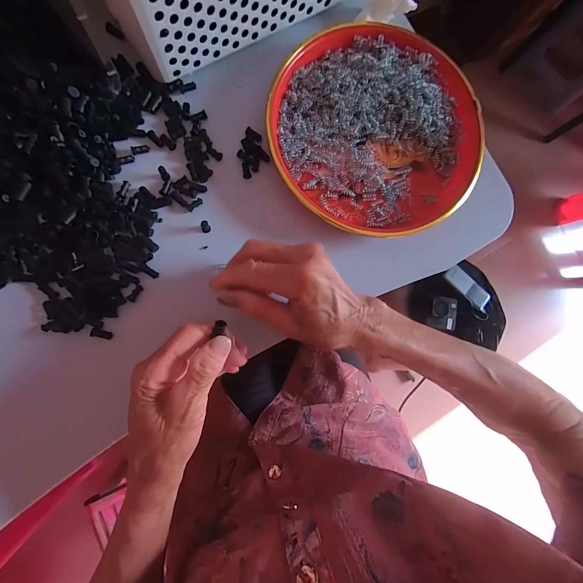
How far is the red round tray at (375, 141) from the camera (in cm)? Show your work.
Edges: (265, 128), (484, 128)
Physical size ≈ 22.6 cm
Size in pixels = 484 - 265 = 219 px
Focal length ≈ 290 px
Depth = focal length * physical size / size in pixels = 290 * 22.6 / 219 = 29.9 cm
